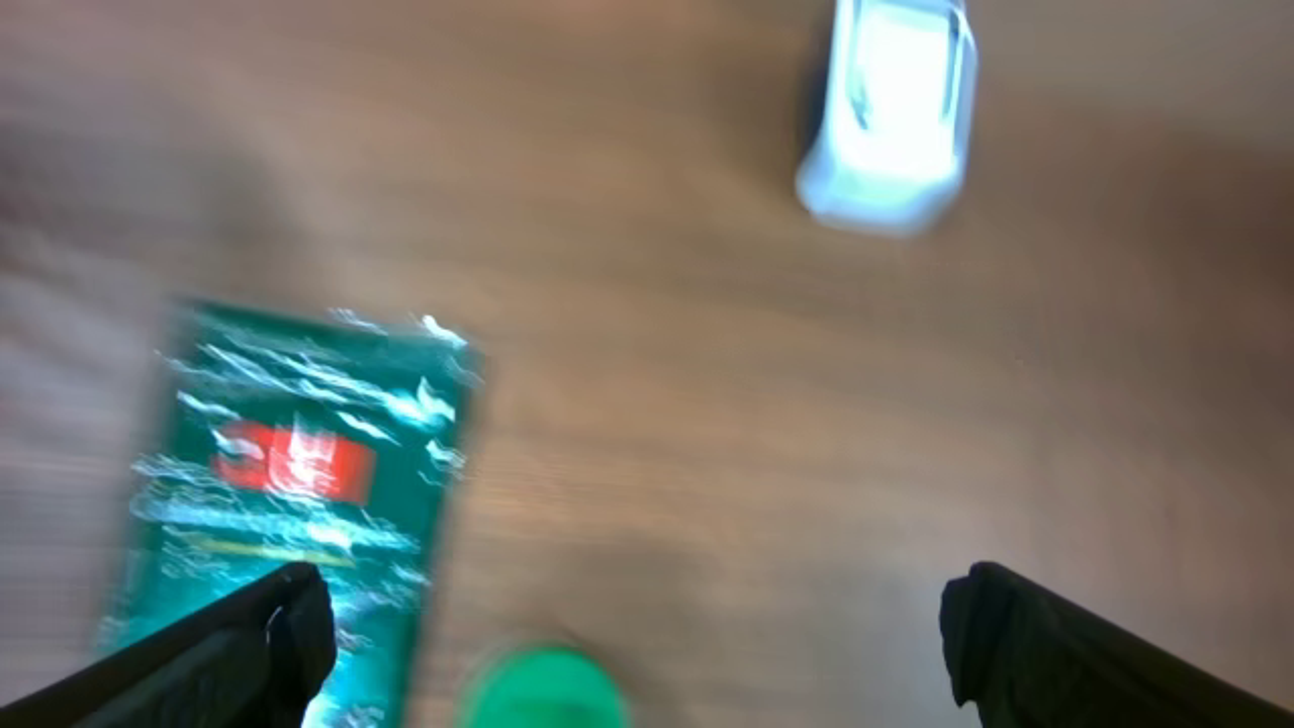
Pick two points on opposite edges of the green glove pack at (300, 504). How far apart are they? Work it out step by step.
Real span ≈ 14.8 cm
Endpoints: (136, 465), (434, 537)
Span in pixels = √((434 - 136)² + (537 - 465)²) = 307 px
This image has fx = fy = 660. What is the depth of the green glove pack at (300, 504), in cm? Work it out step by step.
Depth = focal length × real span / span in pixels = 660 × 14.8 / 307 = 31.8 cm
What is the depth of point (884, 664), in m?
0.373
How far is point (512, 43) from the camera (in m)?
0.433
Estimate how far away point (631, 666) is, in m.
0.343
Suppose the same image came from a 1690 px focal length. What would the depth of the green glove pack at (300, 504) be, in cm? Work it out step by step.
Depth = focal length × real span / span in pixels = 1690 × 14.8 / 307 = 81.5 cm
